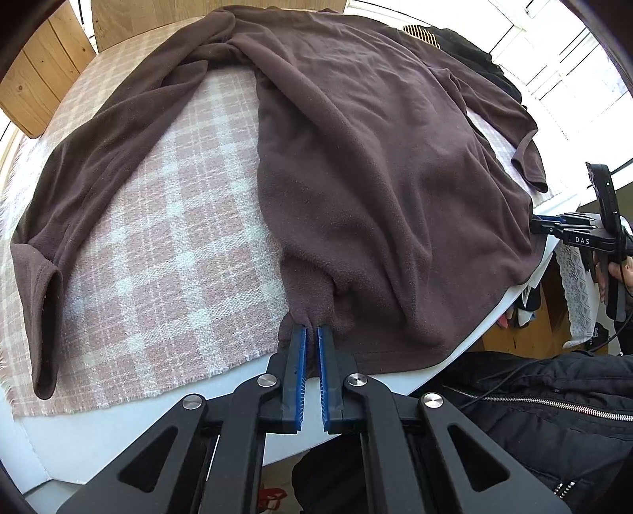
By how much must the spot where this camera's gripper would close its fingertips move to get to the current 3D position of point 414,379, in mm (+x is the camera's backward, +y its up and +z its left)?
(-29, -51, -77)

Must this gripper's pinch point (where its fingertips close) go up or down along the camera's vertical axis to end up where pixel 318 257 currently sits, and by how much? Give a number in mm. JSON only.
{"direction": "up", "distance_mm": 41}

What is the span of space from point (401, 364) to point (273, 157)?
17.5 cm

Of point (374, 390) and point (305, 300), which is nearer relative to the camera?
point (374, 390)

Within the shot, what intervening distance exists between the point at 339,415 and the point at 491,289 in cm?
19.5

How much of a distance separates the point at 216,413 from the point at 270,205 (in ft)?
0.416

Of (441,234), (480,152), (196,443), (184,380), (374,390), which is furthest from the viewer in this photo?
(480,152)

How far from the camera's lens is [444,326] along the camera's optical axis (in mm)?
163

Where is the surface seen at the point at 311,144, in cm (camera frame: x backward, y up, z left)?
(-16.3, 9.1, 0.1)

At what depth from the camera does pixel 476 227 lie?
0.195m

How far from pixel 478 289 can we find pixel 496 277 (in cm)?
2.9

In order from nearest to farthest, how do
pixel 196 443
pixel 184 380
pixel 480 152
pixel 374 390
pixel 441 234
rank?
pixel 196 443 → pixel 374 390 → pixel 184 380 → pixel 441 234 → pixel 480 152

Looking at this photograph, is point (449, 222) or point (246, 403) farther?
point (449, 222)

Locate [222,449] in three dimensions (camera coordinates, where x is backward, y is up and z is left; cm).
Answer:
(-4.6, -4.7, 2.3)

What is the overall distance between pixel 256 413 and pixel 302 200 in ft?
0.416

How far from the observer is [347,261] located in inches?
5.76

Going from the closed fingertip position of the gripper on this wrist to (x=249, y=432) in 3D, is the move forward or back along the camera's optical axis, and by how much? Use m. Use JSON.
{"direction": "back", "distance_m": 0.077}

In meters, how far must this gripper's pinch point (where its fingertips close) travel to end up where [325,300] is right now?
0.020

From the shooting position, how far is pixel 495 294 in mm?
177

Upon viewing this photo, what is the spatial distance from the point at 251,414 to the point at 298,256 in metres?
0.098

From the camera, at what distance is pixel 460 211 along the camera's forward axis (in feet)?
0.641

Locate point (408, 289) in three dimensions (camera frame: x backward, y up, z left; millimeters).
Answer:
(-151, -14, -62)

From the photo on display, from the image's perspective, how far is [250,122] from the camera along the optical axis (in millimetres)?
183

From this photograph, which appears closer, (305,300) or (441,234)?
(305,300)

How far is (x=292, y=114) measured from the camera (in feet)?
0.547

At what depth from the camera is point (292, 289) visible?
0.464 feet

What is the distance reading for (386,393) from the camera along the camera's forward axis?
2.77 inches
